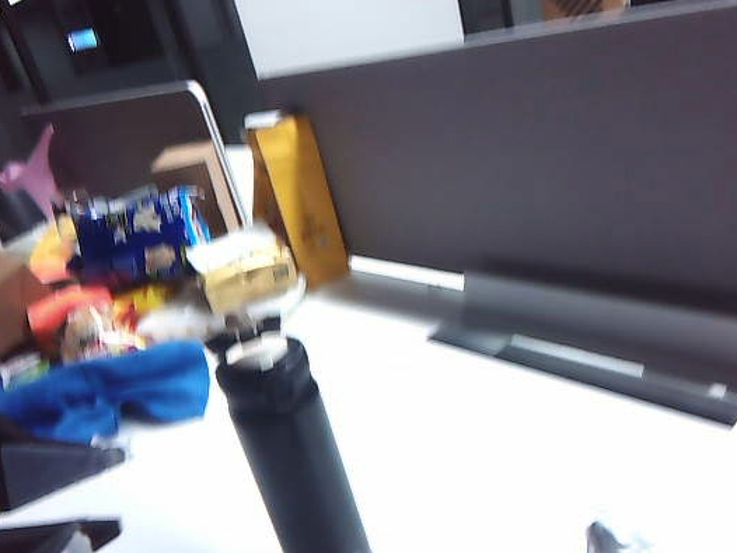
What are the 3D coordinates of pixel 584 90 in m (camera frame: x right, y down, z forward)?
(0.216, -0.186, 0.631)

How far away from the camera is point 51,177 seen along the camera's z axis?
1.712 m

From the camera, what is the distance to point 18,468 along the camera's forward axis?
38.4 cm

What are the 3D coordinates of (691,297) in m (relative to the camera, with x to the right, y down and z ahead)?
(0.333, 0.022, 0.646)

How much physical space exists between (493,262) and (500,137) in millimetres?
173

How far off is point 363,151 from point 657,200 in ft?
1.423

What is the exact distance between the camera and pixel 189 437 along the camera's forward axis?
0.732 metres

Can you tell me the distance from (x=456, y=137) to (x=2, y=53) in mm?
2869

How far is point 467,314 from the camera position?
844 millimetres

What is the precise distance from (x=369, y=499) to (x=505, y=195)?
1.286 ft

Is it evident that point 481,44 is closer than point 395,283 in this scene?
Yes

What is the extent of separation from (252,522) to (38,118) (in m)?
1.467

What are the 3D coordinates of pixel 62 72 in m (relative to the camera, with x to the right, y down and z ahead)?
(-1.551, -1.039, 3.324)

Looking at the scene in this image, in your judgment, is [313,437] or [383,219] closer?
[313,437]

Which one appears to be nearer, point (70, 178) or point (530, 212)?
point (530, 212)

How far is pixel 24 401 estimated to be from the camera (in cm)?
78.9

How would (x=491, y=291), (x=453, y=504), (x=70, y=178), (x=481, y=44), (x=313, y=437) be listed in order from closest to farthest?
(x=313, y=437) → (x=453, y=504) → (x=481, y=44) → (x=491, y=291) → (x=70, y=178)

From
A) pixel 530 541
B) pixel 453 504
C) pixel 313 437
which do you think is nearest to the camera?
pixel 313 437

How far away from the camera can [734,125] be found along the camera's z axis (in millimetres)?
542

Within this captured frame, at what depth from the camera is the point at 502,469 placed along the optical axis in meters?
0.563

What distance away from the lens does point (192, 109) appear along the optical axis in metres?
1.141

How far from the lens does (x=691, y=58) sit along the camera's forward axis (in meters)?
0.545

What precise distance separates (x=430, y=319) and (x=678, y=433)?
0.368m
